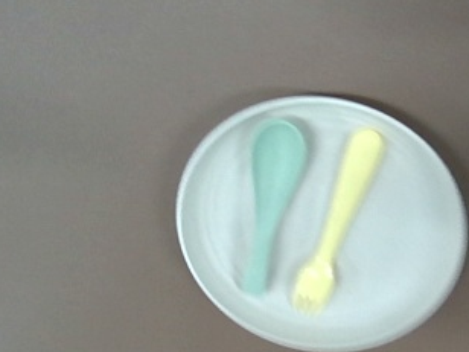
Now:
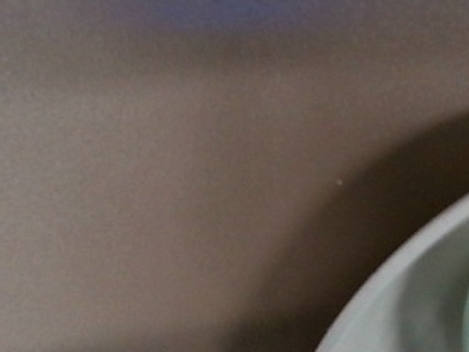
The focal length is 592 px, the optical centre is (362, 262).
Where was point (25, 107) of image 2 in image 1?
[135, 44]
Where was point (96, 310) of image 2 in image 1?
[138, 111]
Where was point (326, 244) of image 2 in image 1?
[214, 113]
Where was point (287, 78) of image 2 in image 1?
[209, 57]
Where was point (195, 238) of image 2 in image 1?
[173, 97]
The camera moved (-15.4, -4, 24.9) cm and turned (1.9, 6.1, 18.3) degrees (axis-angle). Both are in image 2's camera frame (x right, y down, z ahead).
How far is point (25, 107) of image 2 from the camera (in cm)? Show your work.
Same point in image 1: (135, 44)
Lens distortion: small
Without the rotation = (135, 44) rotated by (-1.9, -6.1, -18.3) degrees = (5, 150)
Shift in y = 150 − 107 = 43 px
Pixels from centre = 150 − 262 = -112 px
Depth = (focal length × move down − pixels from centre × move ahead) / shift = (592 × (-4) − (-112) × 24.9) / 43 = (-2368 − (-2788.8)) / 43 = 420.8 / 43 = 9.8 cm
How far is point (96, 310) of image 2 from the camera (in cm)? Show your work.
Same point in image 1: (138, 111)
Lens distortion: small
Without the rotation = (138, 111) rotated by (-1.9, -6.1, -18.3) degrees = (30, 216)
Shift in y = 216 − 310 = -94 px
Pixels from centre = 216 − 262 = -46 px
Depth = (focal length × move down − pixels from centre × move ahead) / shift = (592 × (-4) − (-46) × 24.9) / (-94) = (-2368 − (-1145.4)) / (-94) = -1222.6 / (-94) = 13.0 cm
